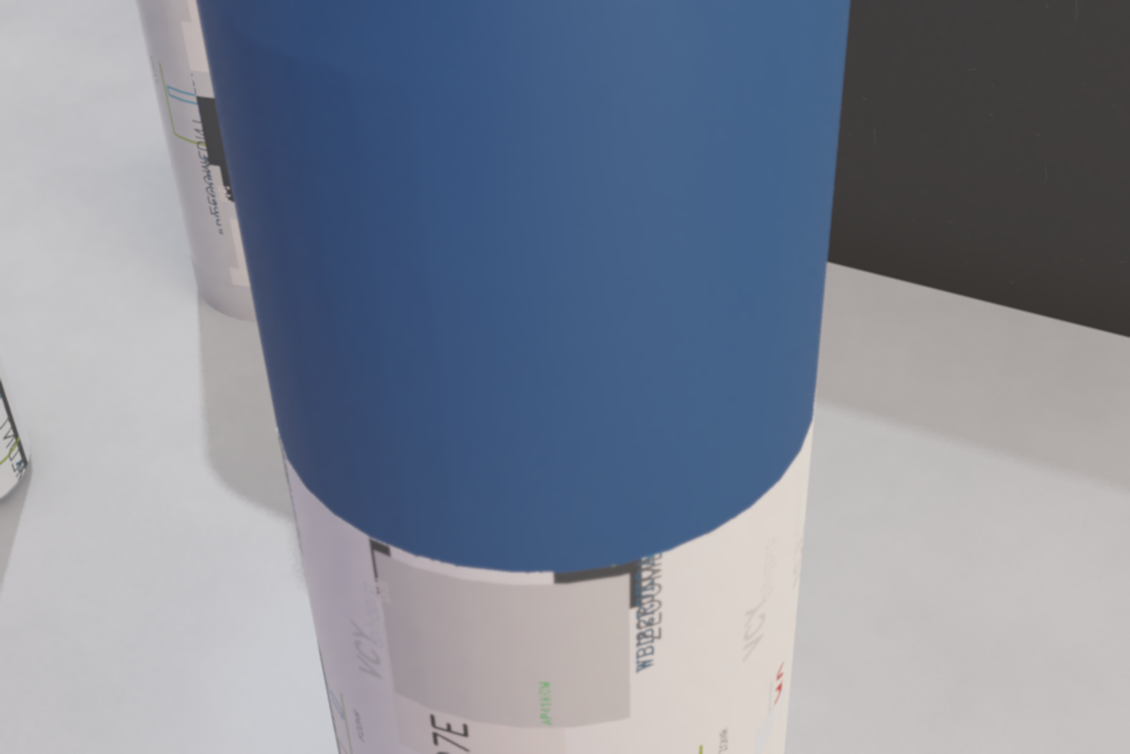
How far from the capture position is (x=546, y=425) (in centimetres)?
20.6

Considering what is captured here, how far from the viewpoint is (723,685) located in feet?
0.831

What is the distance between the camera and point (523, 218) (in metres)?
0.186

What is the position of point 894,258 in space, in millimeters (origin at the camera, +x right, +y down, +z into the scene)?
(113, -41, 540)

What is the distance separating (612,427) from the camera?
20.8 cm

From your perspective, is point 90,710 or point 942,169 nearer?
point 90,710

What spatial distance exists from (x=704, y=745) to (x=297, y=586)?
0.203 meters

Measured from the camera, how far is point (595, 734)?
0.809 ft

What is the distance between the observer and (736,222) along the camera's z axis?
7.76 inches

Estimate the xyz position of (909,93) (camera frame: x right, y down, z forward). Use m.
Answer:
(0.110, -0.091, 0.501)

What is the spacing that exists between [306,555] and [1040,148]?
319 mm

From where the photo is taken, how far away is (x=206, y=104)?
1.590 feet

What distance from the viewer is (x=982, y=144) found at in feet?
1.638

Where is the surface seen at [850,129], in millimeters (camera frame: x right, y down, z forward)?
(94, -82, 519)

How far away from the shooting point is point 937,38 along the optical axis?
486 millimetres

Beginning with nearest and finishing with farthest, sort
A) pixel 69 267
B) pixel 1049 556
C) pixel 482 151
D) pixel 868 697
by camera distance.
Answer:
pixel 482 151 < pixel 868 697 < pixel 1049 556 < pixel 69 267

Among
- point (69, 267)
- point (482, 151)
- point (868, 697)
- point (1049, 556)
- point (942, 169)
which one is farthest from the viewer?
point (69, 267)

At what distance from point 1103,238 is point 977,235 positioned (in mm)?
40

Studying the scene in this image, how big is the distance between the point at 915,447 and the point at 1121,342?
0.091 metres

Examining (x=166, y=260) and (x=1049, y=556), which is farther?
(x=166, y=260)

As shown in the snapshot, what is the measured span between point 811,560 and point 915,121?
6.12 inches

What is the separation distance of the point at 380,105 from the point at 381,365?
0.039m
